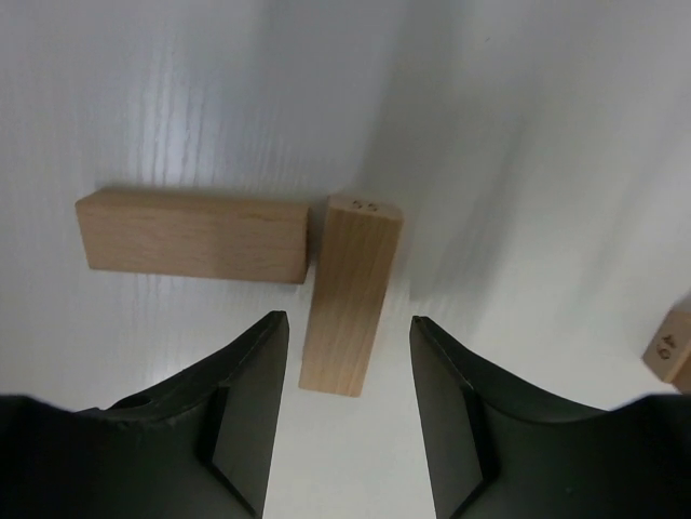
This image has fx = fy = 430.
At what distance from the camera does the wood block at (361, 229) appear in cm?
The depth is 13.5 cm.

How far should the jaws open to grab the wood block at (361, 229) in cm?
I'd put it at 2.4 cm.

